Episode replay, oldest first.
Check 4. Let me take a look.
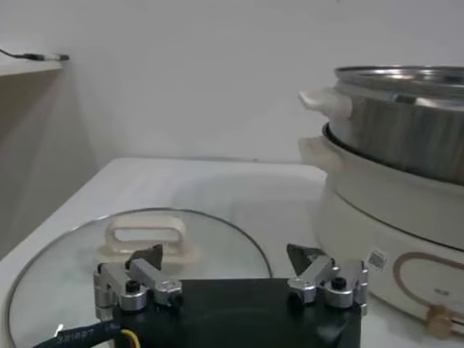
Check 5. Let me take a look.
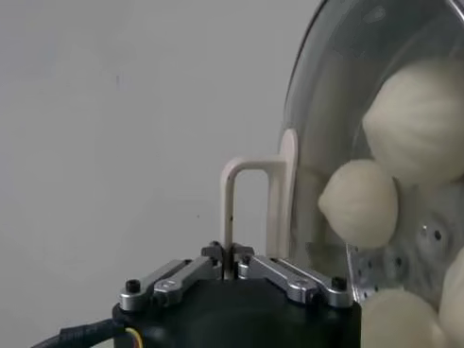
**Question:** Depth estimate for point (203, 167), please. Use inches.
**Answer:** Roughly 20.6in

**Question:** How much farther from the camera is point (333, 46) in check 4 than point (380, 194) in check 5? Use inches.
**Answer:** 14.4in

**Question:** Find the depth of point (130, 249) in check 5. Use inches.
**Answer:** Roughly 21.0in

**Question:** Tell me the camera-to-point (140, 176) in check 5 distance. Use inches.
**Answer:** Roughly 20.3in

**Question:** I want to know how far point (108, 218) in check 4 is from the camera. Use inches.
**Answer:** Roughly 17.9in

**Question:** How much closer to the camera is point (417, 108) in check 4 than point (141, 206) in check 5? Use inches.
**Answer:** 10.4in

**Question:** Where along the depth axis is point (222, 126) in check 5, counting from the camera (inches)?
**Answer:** Roughly 20.3in

